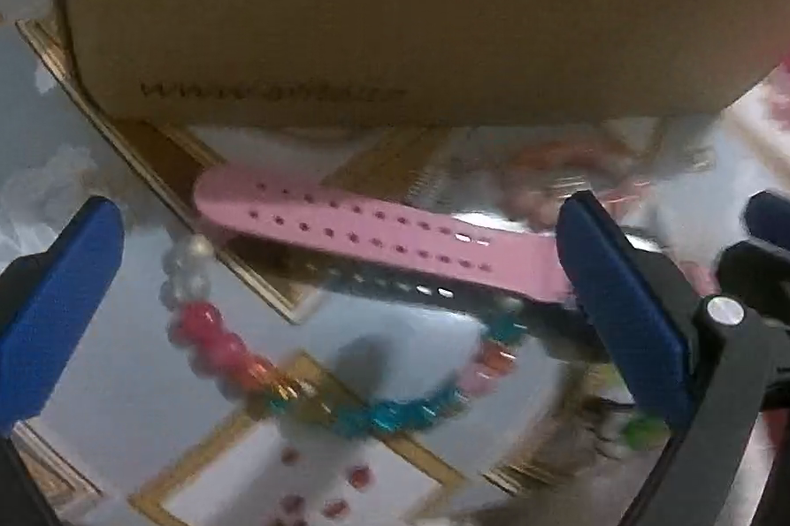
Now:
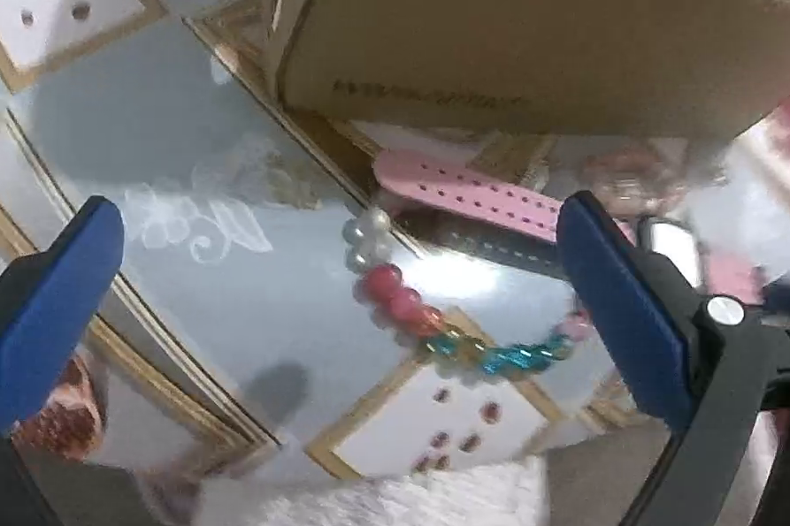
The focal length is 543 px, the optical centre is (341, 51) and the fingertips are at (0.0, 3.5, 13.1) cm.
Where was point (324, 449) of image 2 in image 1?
[151, 503]
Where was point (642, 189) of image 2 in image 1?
[589, 188]
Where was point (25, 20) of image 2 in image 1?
out of view
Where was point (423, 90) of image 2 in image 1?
[252, 86]
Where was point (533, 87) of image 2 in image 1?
[411, 71]
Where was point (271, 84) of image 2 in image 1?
[83, 90]
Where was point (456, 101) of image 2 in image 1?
[300, 96]
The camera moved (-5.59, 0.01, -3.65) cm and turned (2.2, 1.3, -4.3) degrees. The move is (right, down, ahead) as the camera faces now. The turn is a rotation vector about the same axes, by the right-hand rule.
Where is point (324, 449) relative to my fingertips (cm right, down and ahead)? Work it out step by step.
Same point in image 1: (151, 503)
Lens distortion: too large to triangulate
Estimated depth ≈ 12.8 cm
Right of the camera ≈ -0.5 cm
Down from the camera ≈ 11.7 cm
Offset = (right, down, depth) − fingertips = (-0.5, 11.7, 12.8) − (0.0, 3.5, 13.1) = (-0.5, 8.2, -0.3) cm
Would the fingertips close on that exact spot? no
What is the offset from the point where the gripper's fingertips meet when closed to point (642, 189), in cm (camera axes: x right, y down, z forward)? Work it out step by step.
Same point in image 1: (589, 188)
Lens distortion: too large to triangulate
Estimated depth ≈ 21.8 cm
Right of the camera ≈ 13.9 cm
Down from the camera ≈ 6.4 cm
Offset = (right, down, depth) − fingertips = (13.9, 6.4, 21.8) − (0.0, 3.5, 13.1) = (13.9, 2.9, 8.7) cm
Would the fingertips close on that exact spot? no
